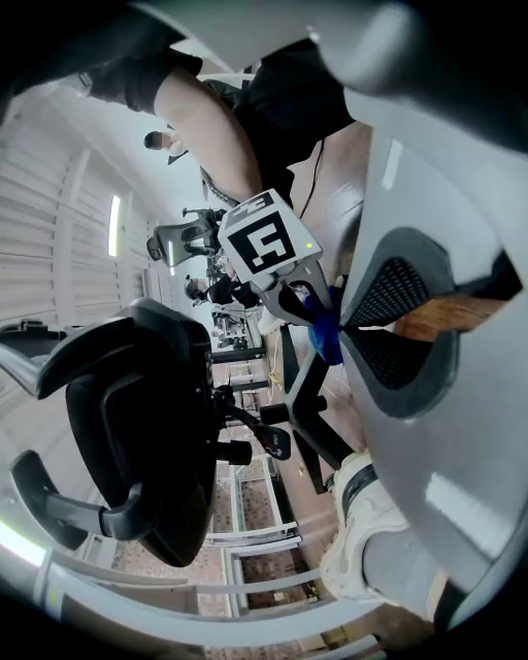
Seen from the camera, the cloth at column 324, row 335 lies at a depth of 21.8 cm.
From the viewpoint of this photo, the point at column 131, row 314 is 20.8 cm away.
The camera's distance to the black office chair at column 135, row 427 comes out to 14.3 cm.
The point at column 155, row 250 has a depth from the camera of 140.6 cm.
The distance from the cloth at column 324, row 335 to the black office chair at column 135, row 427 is 28.5 cm.
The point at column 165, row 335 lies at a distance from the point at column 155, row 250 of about 179.9 cm.
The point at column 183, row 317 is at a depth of 26.9 cm.
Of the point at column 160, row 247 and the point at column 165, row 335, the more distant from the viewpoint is the point at column 160, row 247.
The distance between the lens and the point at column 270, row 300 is 22.3 cm.
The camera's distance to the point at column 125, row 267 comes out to 277.4 cm.
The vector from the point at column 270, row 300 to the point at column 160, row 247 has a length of 185.3 cm.
